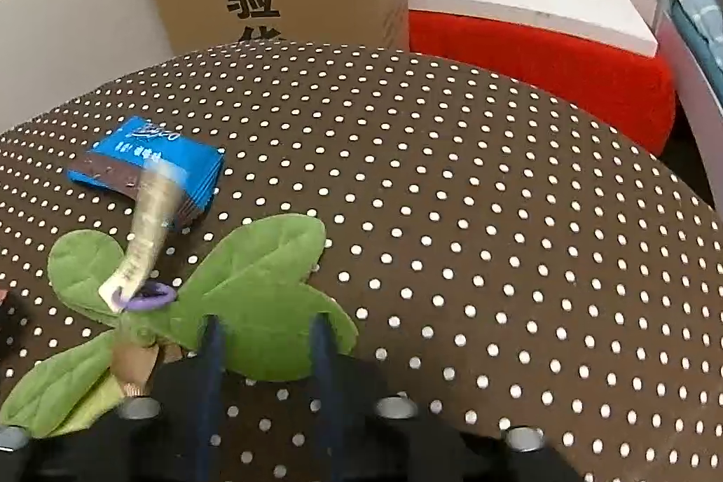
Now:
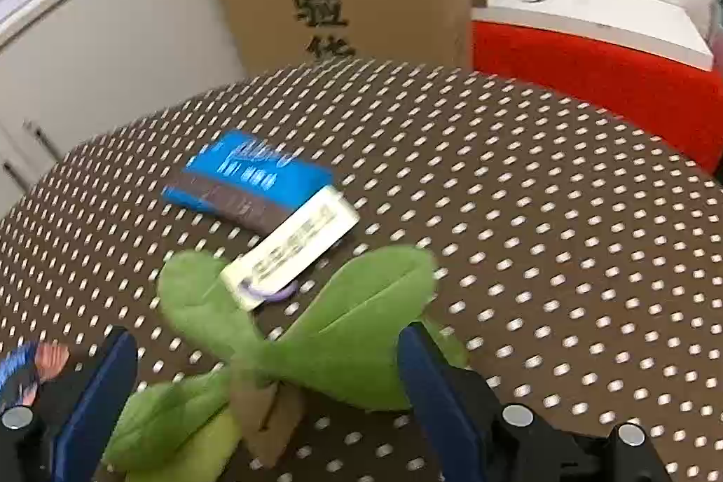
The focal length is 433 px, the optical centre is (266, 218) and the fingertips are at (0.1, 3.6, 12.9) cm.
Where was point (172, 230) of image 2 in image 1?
[73, 210]
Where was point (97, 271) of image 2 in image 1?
[5, 254]
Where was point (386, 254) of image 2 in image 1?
[273, 221]
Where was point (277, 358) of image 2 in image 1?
[159, 322]
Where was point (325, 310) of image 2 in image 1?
[208, 275]
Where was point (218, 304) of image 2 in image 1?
[100, 277]
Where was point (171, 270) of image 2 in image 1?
[58, 250]
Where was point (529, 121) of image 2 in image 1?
[455, 99]
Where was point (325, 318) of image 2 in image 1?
[208, 283]
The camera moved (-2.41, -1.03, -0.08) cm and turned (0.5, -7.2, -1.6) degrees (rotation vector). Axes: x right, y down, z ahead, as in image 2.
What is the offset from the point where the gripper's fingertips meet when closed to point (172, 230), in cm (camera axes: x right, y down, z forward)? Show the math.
Match in image 1: (73, 210)
Lens distortion: too large to triangulate
Depth ≈ 22.1 cm
Right of the camera = (x − centre x) × depth / focal length = (172 − 266) × 22.1 / 433 = -4.8 cm
Down from the camera = (y − centre y) × depth / focal length = (230 − 218) × 22.1 / 433 = 0.6 cm
Offset = (right, down, depth) − fingertips = (-4.8, 0.6, 22.1) − (0.1, 3.6, 12.9) = (-4.9, -3.0, 9.2) cm
Would the fingertips close on that exact spot? no
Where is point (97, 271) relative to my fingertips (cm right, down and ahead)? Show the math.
Match in image 1: (5, 254)
Lens distortion: too large to triangulate
Depth ≈ 22.0 cm
Right of the camera ≈ -9.1 cm
Down from the camera ≈ 2.9 cm
Offset = (right, down, depth) − fingertips = (-9.1, 2.9, 22.0) − (0.1, 3.6, 12.9) = (-9.2, -0.7, 9.1) cm
Would the fingertips close on that exact spot? no
